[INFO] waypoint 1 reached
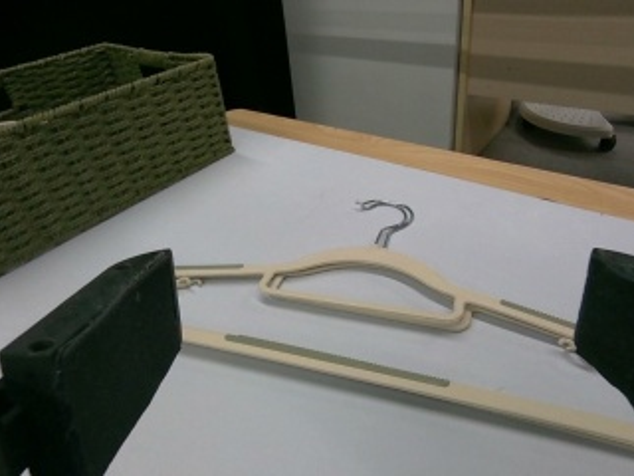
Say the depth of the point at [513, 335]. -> roughly 28.1 centimetres
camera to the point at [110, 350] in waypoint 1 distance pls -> roughly 6.6 centimetres
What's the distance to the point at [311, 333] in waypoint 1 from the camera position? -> roughly 30.5 centimetres
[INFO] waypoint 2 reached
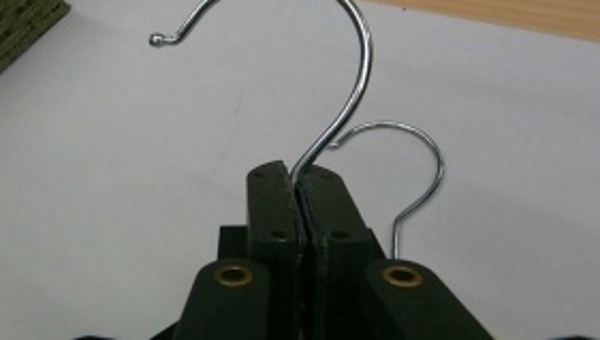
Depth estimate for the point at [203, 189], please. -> roughly 21.1 centimetres
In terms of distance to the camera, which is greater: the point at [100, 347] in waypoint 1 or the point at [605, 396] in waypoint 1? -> the point at [605, 396] in waypoint 1
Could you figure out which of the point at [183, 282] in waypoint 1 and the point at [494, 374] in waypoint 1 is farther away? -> the point at [183, 282] in waypoint 1
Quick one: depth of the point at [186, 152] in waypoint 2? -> roughly 22.5 centimetres
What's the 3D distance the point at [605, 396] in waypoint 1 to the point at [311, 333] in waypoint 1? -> roughly 18.3 centimetres
